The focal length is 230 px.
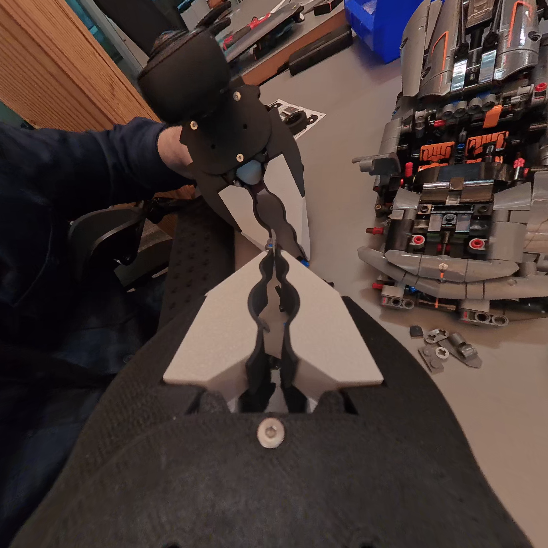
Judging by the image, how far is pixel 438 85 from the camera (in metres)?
0.186

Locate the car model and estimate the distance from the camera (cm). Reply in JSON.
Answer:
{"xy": [462, 192], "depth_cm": 16.4}

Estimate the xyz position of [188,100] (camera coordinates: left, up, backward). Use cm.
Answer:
(4.2, 8.6, -11.4)

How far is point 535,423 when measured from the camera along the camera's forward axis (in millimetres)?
126

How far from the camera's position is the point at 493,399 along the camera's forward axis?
0.137 meters

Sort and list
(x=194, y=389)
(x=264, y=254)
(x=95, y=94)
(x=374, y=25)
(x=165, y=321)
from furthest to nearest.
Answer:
(x=95, y=94) > (x=374, y=25) > (x=165, y=321) > (x=264, y=254) > (x=194, y=389)

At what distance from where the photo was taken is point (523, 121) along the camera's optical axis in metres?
0.175

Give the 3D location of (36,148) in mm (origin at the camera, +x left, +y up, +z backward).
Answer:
(288, 152, -279)

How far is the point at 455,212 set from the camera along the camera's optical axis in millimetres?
164

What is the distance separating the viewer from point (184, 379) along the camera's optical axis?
2.51 inches

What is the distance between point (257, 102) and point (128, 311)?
30.8 centimetres

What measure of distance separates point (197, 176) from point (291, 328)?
0.177m

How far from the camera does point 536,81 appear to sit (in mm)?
170

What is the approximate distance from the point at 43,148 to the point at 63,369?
0.266m

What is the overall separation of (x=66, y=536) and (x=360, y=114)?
0.429 metres

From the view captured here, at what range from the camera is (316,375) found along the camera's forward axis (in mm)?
66

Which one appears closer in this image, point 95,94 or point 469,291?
point 469,291

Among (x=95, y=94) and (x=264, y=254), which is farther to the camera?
(x=95, y=94)
